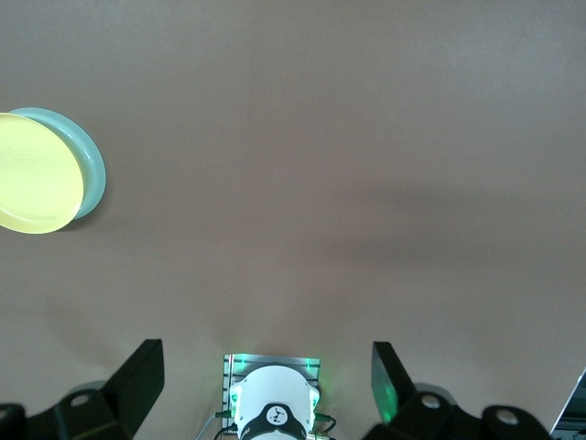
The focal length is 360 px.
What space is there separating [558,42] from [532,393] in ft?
2.28

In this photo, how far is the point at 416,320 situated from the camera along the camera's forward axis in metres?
0.69

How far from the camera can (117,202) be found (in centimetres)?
59.1

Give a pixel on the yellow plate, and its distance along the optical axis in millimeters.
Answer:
(34, 174), 553 millimeters

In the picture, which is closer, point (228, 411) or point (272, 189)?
point (272, 189)

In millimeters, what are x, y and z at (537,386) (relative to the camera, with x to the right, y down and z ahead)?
(523, 356, 757)

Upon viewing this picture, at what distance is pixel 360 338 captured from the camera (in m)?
0.70

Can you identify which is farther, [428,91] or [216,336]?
[216,336]

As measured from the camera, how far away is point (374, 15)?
19.67 inches

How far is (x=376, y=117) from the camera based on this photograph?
55.1 cm

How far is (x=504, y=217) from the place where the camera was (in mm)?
615

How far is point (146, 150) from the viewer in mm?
562

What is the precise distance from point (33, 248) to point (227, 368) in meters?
0.42

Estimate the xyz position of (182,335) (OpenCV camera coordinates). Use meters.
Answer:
(-0.219, 0.221, 0.686)

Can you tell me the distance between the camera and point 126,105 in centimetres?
53.7

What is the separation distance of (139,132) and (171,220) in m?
0.15

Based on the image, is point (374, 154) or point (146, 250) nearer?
point (374, 154)

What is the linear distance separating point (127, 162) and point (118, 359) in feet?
1.32
